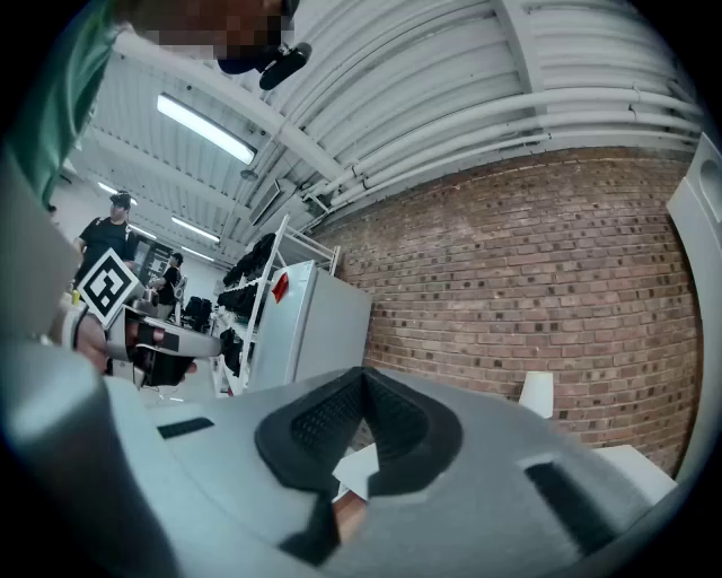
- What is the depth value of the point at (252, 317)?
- approx. 105.5 centimetres
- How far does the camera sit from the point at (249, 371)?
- approx. 96.5 centimetres
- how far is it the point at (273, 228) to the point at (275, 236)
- approx. 170.8 centimetres
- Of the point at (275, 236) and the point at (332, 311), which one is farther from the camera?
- the point at (275, 236)
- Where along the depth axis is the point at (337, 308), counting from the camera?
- approx. 96.2 centimetres
